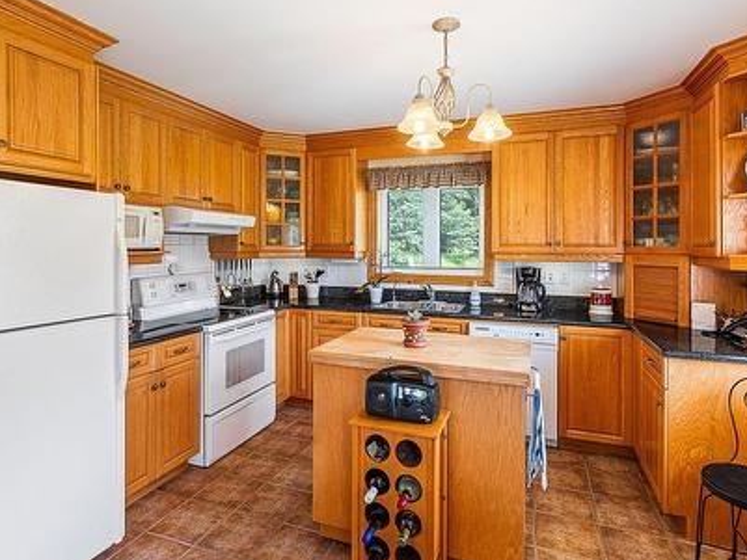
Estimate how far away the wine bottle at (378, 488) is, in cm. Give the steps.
Endpoints: (373, 468), (373, 502)
Physical span: about 13.2 cm
Span in the image = 502 - 468 = 34 px
Focal length: about 450 px
Depth = focal length * physical span / span in the image = 450 * 13.2 / 34 = 174.7 cm
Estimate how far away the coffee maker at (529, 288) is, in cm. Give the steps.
Endpoints: (530, 266), (530, 316)
Physical span: about 39.8 cm
Span in the image = 316 - 266 = 50 px
Depth = focal length * physical span / span in the image = 450 * 39.8 / 50 = 358.2 cm
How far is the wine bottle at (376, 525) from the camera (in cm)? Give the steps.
Endpoints: (374, 502), (370, 544)
Physical span: about 16.5 cm
Span in the image = sqrt((374 - 370)^2 + (544 - 502)^2) = 42 px
Depth = focal length * physical span / span in the image = 450 * 16.5 / 42 = 176.8 cm
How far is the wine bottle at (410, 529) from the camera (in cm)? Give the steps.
Endpoints: (407, 509), (407, 544)
Physical span: about 13.0 cm
Span in the image = 544 - 509 = 35 px
Depth = focal length * physical span / span in the image = 450 * 13.0 / 35 = 167.1 cm
